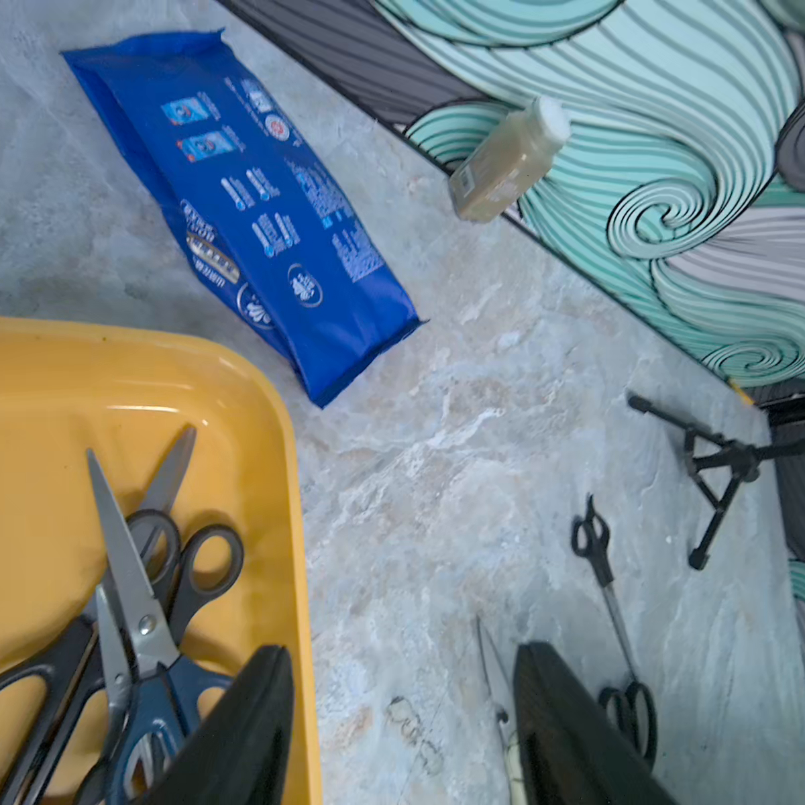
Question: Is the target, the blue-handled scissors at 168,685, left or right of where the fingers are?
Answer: left

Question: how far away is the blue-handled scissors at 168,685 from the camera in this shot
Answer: 20.5 centimeters

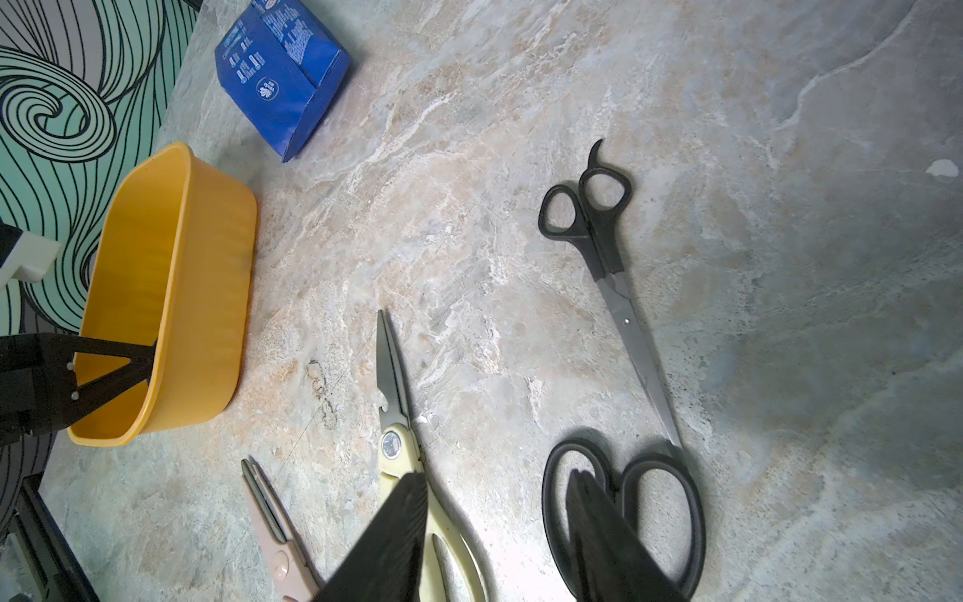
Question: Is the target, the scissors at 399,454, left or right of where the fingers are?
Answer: left

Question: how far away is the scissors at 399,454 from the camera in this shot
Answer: 21.2 centimeters

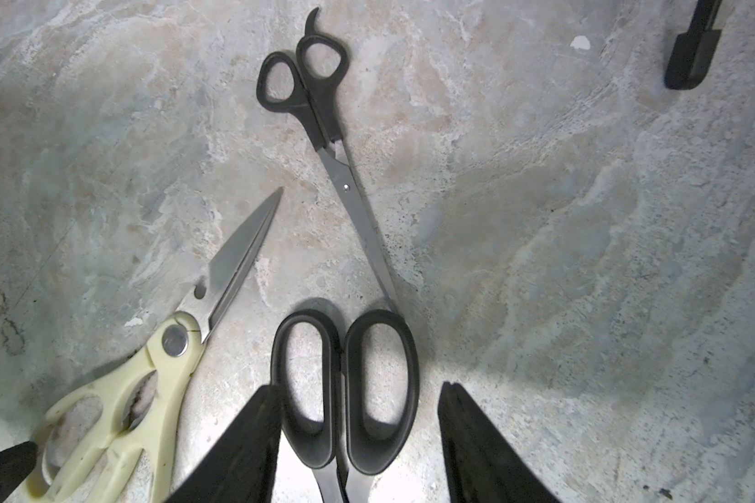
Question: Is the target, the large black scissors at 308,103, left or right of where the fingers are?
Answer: left

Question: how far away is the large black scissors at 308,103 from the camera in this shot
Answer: 16.5 centimeters

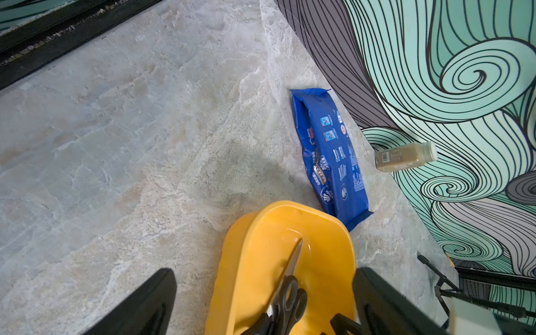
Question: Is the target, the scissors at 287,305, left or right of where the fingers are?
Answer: right

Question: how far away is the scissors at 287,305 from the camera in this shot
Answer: 22.0 centimeters

